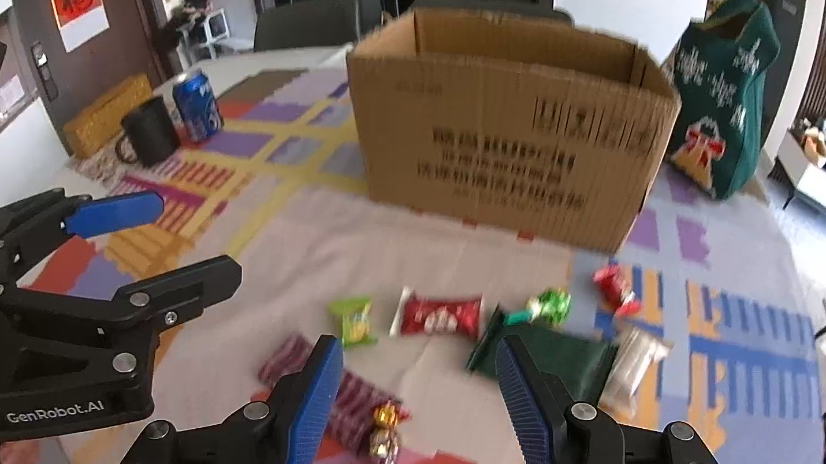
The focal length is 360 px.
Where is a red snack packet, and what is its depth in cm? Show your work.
Position in the image: (419, 313)
Edge pixels: (396, 311), (480, 319)
Apparent size = sqrt((480 - 396)^2 + (319 - 311)^2) = 84 px
True size ≈ 5.7 cm
Depth = focal length * true size / apparent size = 360 * 5.7 / 84 = 24.4 cm
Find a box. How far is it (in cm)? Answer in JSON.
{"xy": [534, 126], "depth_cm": 21.5}
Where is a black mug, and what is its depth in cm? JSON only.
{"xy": [149, 128], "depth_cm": 41.4}
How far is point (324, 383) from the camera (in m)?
0.098
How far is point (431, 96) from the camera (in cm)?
22.7
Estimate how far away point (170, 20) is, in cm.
146.3
